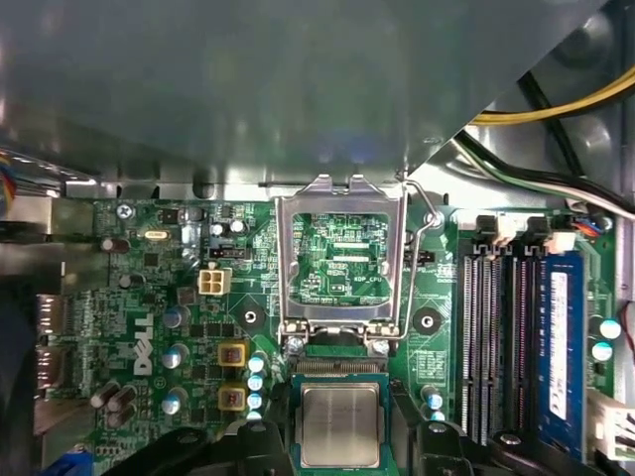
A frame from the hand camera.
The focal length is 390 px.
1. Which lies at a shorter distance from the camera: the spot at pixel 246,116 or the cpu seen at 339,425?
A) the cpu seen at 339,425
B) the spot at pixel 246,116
B
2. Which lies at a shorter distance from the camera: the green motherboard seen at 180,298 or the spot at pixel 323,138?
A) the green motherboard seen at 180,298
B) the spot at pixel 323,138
B
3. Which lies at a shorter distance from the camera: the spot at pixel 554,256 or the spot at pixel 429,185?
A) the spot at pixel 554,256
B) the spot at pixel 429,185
A
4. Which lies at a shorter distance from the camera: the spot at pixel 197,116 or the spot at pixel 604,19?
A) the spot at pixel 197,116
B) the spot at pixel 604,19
A
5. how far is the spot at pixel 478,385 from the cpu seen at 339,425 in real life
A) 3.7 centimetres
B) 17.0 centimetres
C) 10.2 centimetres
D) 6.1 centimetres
D
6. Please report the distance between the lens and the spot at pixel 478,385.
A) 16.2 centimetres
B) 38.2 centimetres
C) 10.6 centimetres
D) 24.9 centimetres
A
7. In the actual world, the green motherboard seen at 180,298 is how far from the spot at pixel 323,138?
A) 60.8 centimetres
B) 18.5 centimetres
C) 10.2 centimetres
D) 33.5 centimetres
C
